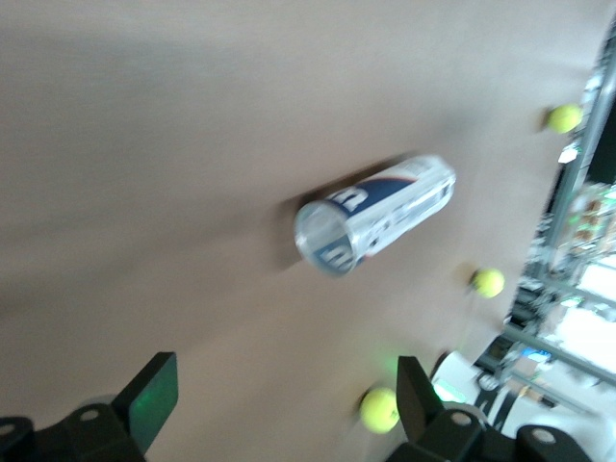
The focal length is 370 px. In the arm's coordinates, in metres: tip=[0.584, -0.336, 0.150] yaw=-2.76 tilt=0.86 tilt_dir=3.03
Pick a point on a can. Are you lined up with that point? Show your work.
Can: pixel (343, 228)
Spot straight below the gripper: (137, 257)
Gap right in the picture ~ 0.161 m
Gap up in the picture ~ -0.017 m (measured in the arm's xy plane; from this camera angle, the point appears above the landing spot)
Picture right, in the arm's axes = (cos(yaw), sin(yaw)) = (cos(-2.76), sin(-2.76)) = (-0.928, -0.372)
Picture up, in the arm's axes = (-sin(yaw), cos(yaw)) = (0.372, -0.928)
Move = gap right * picture right + gap up * picture up = 0.161 * (-0.928, -0.372) + (-0.017) * (0.372, -0.928) = (-0.156, -0.044) m
Target = tip + move = (0.584, -0.336) + (-0.156, -0.044) = (0.428, -0.380) m
Distance to move = sqrt((-0.156)**2 + (-0.044)**2) = 0.162 m
Lined up (within 0.02 m)? 0.162 >= 0.02, so no
